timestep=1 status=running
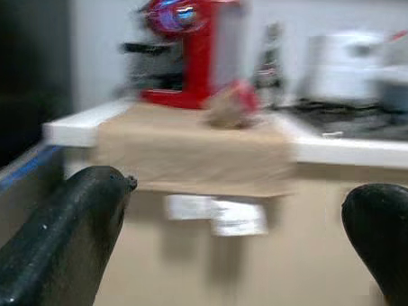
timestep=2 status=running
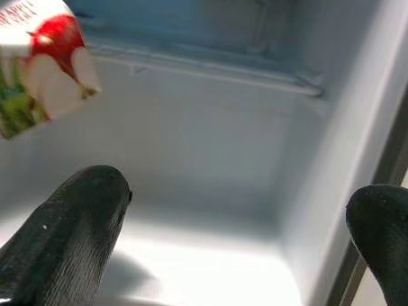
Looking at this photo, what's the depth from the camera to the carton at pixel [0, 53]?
187 millimetres.
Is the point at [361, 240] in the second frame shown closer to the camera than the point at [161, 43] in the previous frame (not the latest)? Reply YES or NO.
YES.
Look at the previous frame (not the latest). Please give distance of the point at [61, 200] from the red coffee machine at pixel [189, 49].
853 millimetres.
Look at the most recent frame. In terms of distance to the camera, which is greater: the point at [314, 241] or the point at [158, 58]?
The point at [158, 58].
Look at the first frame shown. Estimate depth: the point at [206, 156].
585 millimetres.
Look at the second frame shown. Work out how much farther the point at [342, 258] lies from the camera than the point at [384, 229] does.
202 millimetres.
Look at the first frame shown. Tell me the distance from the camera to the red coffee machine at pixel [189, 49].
888 millimetres.
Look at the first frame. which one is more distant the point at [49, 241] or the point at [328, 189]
The point at [328, 189].
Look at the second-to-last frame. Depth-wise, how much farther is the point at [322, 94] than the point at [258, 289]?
235 millimetres.
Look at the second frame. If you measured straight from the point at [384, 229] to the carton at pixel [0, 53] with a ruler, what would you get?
191 millimetres.
